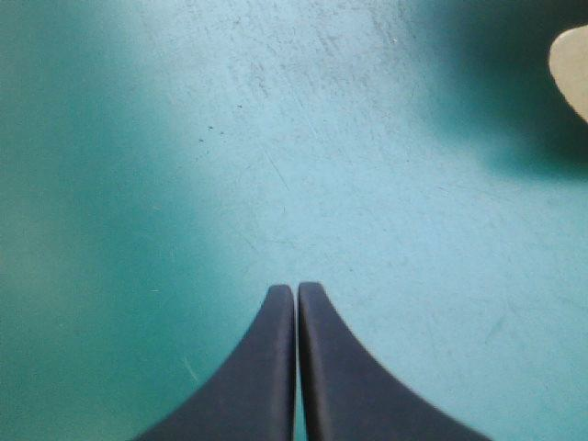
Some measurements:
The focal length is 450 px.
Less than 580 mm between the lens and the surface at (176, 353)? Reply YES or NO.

YES.

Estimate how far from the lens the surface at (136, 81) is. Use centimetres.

38.0 cm.

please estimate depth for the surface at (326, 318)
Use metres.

0.096 m.

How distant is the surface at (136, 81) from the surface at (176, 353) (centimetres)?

22.6 cm.

